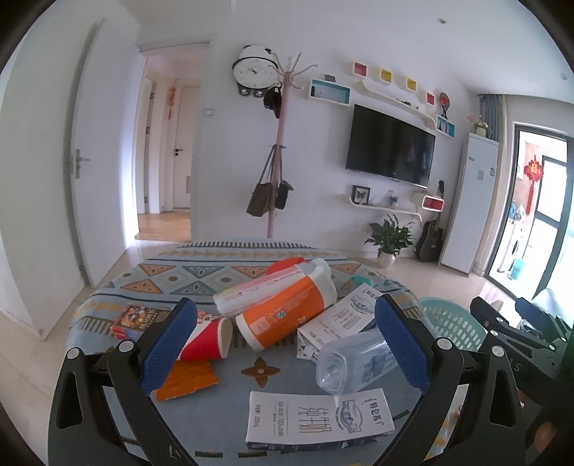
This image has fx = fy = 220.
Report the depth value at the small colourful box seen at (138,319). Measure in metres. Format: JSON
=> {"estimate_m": 0.228}
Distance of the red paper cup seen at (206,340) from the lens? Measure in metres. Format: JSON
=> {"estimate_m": 0.206}
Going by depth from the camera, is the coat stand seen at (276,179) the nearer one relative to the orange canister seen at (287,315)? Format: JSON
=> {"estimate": false}
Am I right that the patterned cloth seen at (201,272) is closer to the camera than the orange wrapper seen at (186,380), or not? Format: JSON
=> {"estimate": false}
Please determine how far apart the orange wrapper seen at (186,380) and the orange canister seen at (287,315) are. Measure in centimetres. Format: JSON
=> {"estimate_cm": 13.6}
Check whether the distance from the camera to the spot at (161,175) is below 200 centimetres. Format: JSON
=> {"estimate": false}
